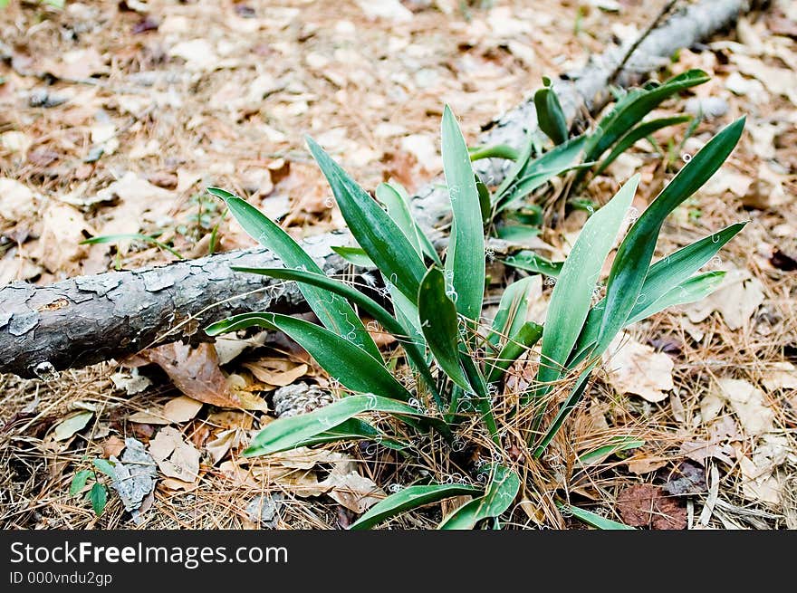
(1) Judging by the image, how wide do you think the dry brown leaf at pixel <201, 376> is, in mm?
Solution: The dry brown leaf at pixel <201, 376>: about 51 mm.
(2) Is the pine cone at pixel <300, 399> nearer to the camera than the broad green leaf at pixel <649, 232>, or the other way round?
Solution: It's the broad green leaf.
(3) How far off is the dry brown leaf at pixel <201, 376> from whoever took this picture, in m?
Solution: 0.921 m from the camera.
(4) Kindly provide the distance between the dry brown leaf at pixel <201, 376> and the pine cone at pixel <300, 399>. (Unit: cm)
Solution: It comes to 10.0 cm.
